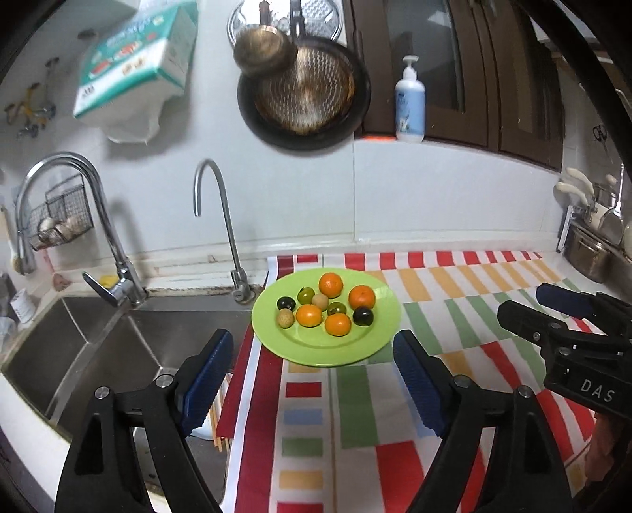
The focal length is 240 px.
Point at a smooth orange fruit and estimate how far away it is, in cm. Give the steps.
Location: (336, 324)
Edge pixels: (324, 324), (351, 324)
Size in pixels = 351 - 324 = 27 px
Actual size ≈ 3.5 cm
Distance = focal length × actual size / size in pixels = 240 × 3.5 / 27 = 31.1 cm
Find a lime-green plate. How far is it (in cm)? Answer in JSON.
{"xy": [299, 344], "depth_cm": 30.6}
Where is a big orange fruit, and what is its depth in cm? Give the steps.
Location: (360, 296)
Edge pixels: (348, 297), (375, 296)
Size in pixels = √((375 - 348)² + (297 - 296)²) = 27 px
Actual size ≈ 4.1 cm
Distance = focal length × actual size / size in pixels = 240 × 4.1 / 27 = 36.4 cm
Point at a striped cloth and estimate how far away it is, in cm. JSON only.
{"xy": [341, 439], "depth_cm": 19.7}
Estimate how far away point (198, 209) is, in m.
0.239
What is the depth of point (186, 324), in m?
0.400
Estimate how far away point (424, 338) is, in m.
0.304
